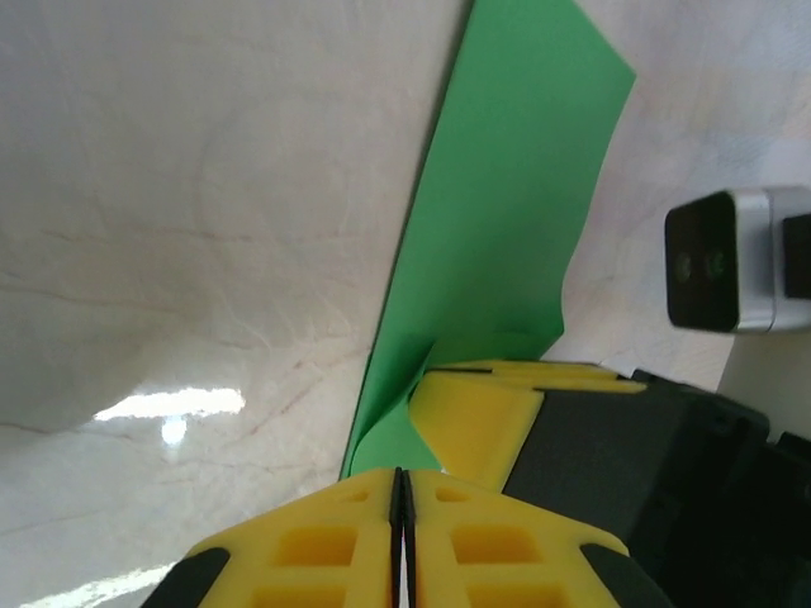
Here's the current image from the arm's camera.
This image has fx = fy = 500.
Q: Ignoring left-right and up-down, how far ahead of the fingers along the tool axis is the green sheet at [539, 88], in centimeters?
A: 9.1 centimeters
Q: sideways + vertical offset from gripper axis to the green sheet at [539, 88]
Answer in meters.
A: right by 0.041 meters / up by 0.066 meters
